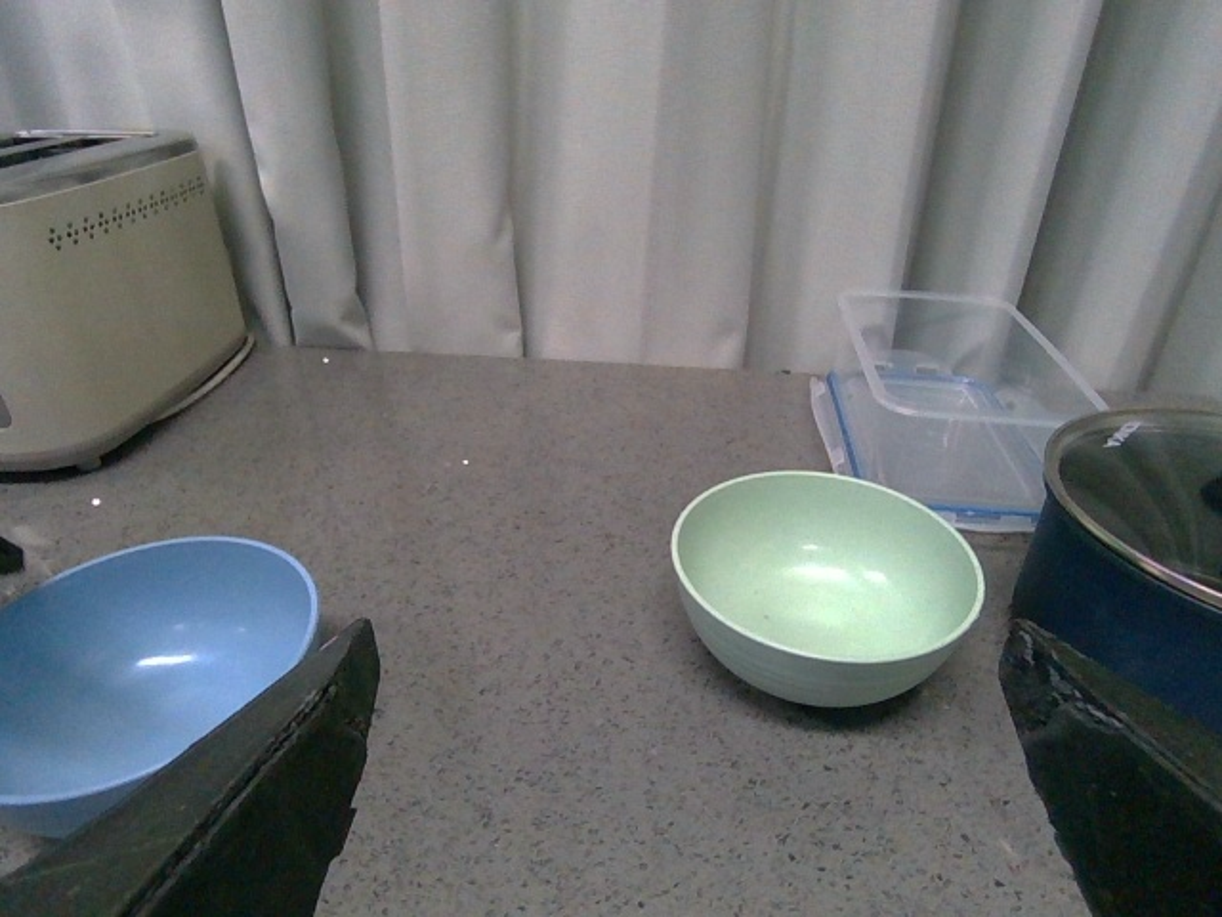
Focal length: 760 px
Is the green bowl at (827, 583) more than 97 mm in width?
Yes
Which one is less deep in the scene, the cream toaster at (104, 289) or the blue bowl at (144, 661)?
The blue bowl
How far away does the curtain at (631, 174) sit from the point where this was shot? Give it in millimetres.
~585 mm
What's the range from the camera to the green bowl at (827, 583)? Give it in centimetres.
~39.6 cm
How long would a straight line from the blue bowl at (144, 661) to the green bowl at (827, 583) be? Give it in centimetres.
~33.4 cm
